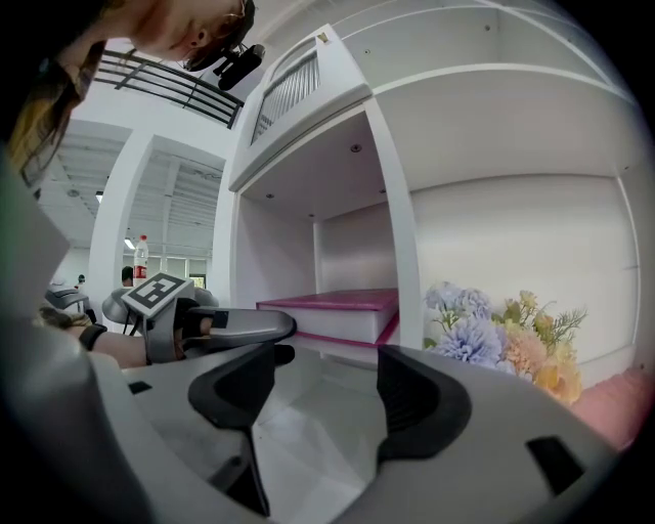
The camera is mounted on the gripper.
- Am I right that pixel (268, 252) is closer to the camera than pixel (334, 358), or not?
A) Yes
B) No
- A)
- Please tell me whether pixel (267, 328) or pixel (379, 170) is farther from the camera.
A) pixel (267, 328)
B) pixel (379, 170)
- B)
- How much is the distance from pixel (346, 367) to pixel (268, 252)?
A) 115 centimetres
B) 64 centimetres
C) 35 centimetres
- C)
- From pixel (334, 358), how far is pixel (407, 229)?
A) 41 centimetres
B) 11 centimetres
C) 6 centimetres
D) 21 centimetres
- A)
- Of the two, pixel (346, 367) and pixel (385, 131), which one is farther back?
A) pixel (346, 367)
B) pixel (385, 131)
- A)
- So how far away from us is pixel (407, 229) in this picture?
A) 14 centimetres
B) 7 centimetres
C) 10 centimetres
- C)
